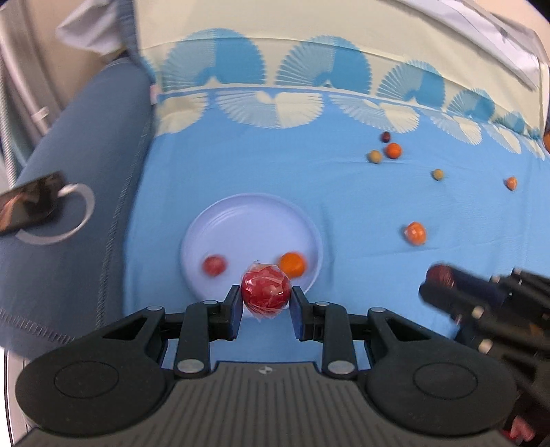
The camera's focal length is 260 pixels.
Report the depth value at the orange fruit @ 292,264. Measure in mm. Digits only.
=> 340
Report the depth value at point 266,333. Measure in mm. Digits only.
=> 314
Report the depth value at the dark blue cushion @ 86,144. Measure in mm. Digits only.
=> 312
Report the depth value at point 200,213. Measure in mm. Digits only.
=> 382
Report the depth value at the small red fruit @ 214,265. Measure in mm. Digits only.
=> 340
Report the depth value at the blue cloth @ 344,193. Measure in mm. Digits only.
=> 446
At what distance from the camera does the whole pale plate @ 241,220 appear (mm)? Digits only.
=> 401
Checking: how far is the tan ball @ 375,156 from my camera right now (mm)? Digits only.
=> 479
